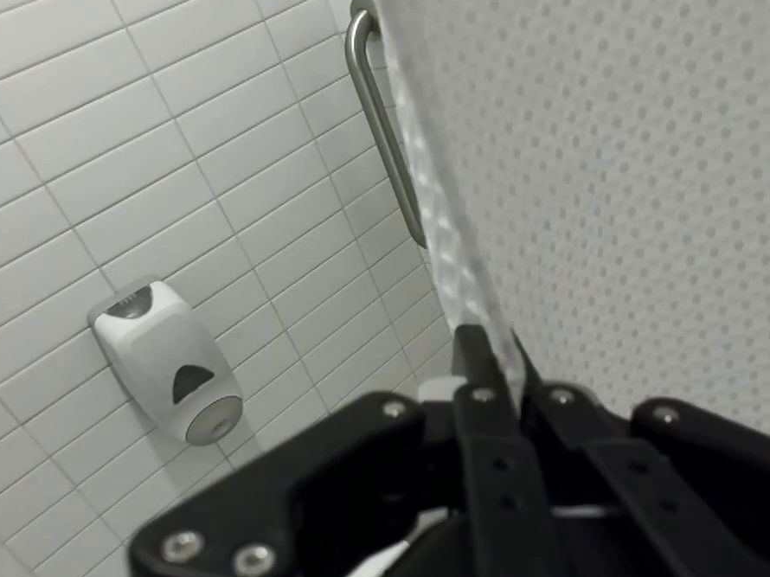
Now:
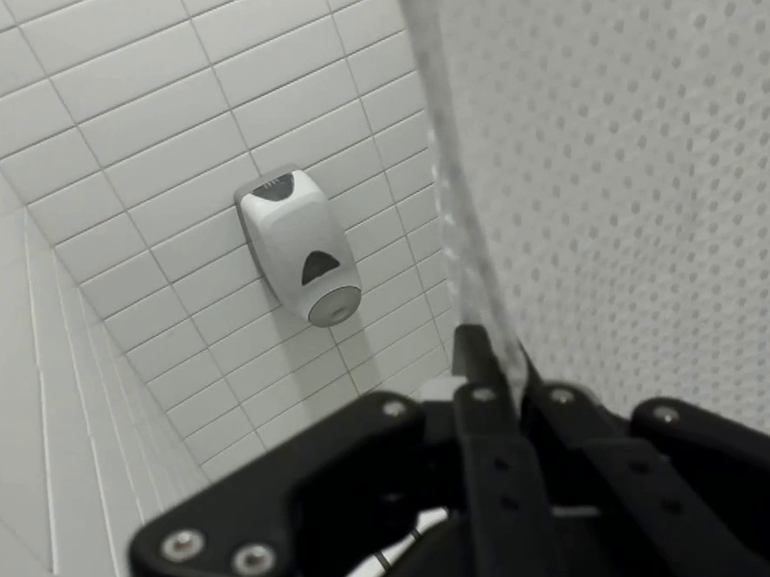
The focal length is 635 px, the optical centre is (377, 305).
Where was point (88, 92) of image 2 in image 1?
out of view
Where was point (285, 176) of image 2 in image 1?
[143, 290]
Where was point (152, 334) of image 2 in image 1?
[6, 484]
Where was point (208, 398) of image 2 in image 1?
[83, 544]
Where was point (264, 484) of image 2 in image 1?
on the gripper
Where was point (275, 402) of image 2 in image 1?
hidden
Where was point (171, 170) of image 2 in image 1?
[9, 300]
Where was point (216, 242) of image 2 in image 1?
[71, 371]
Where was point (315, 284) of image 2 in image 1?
[189, 400]
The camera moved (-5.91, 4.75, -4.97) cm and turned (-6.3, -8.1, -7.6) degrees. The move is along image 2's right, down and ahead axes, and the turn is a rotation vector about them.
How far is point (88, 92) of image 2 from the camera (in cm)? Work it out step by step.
In image 1: out of view, so can't triangulate
Estimated depth ≈ 98.5 cm
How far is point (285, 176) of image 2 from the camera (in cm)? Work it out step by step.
In image 1: (143, 290)
Lens distortion: small
Corrected for the turn = (143, 290) rotated by (6.3, 8.1, 7.6) degrees = (247, 198)
Disparity in x = 247 - 285 = -38 px
Pixels from centre = 247 - 377 = -130 px
Depth = (focal length · move right - pixels from centre · move ahead) / disparity = (635 · (-5.91) - (-130) · (-4.97)) / (-38) = (-3752.85 - 646.1) / (-38) = -4398.95 / (-38) = 115.8 cm
